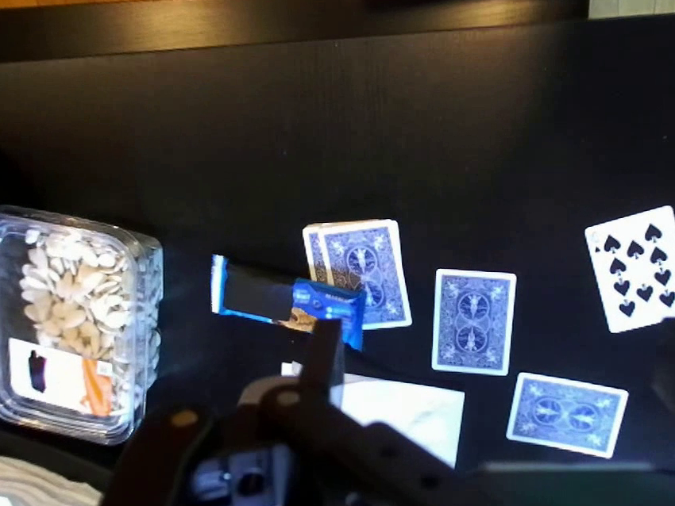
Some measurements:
(1) Should a planner that only sees the right half of the picture be able to grasp the spade card at x=640, y=269? Return JSON.
Solution: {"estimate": "yes"}
(2) Relative to the blue-backed card at x=474, y=323, is steering to the right a move toward or away from it? Return JSON.
Solution: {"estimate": "toward"}
(3) Which side of the blue snack wrapper, right or left, should a spoon go if it must sit between the blue snack wrapper and the blue-backed card at x=474, y=323 in the picture? Return JSON.
Solution: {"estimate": "right"}
(4) Is the x-value of the spade card at x=640, y=269 larger than that of the blue snack wrapper in the image? Return JSON.
Solution: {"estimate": "yes"}
